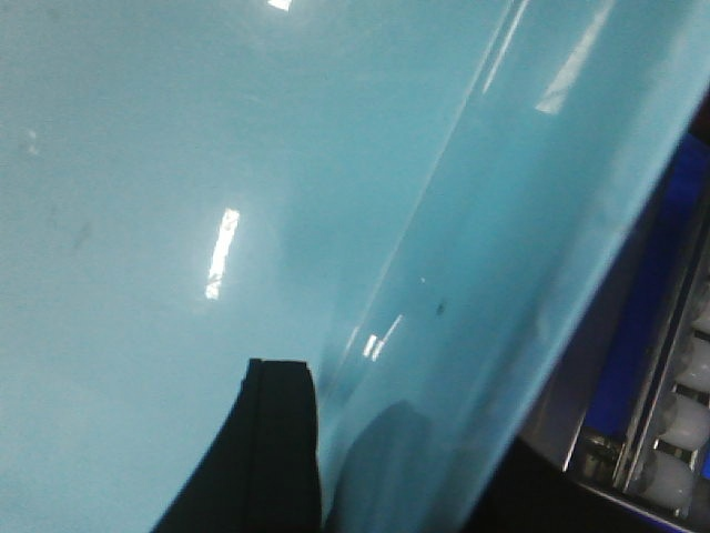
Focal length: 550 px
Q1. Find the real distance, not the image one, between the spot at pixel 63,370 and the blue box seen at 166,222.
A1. around 0.055 metres

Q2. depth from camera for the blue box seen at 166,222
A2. around 0.159 metres

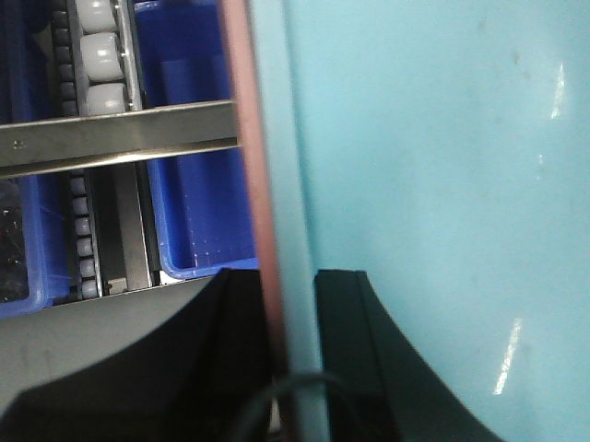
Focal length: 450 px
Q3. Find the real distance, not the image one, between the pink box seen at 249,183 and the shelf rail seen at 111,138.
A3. around 0.226 metres

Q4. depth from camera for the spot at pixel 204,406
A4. around 0.073 metres

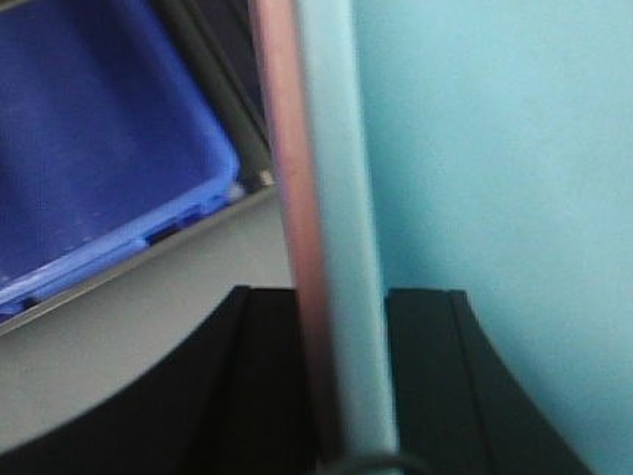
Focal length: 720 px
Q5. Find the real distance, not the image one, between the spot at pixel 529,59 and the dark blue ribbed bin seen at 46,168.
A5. around 0.724 metres

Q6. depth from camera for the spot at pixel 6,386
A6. around 0.880 metres

